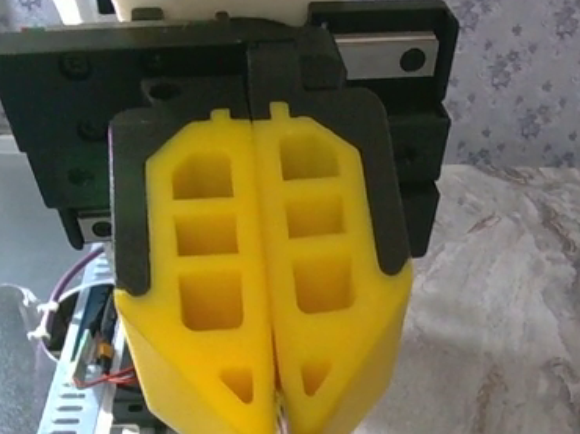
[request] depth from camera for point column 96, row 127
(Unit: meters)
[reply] 0.141 meters
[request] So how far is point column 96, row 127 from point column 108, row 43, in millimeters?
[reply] 19 millimeters
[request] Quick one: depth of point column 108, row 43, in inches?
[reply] 5.2 inches
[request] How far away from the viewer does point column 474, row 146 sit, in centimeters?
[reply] 78.5 centimeters
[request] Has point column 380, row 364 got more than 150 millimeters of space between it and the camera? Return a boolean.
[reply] False
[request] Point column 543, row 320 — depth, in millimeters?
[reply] 531 millimeters
